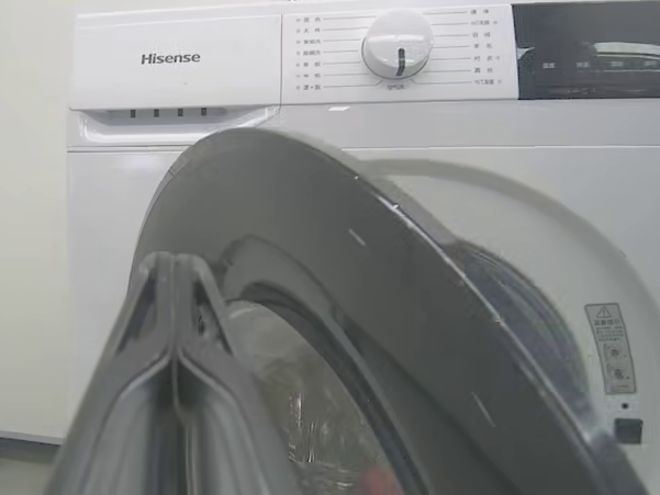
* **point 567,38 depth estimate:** 46.5cm
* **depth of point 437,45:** 45.8cm
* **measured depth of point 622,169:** 47.3cm
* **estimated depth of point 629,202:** 47.4cm
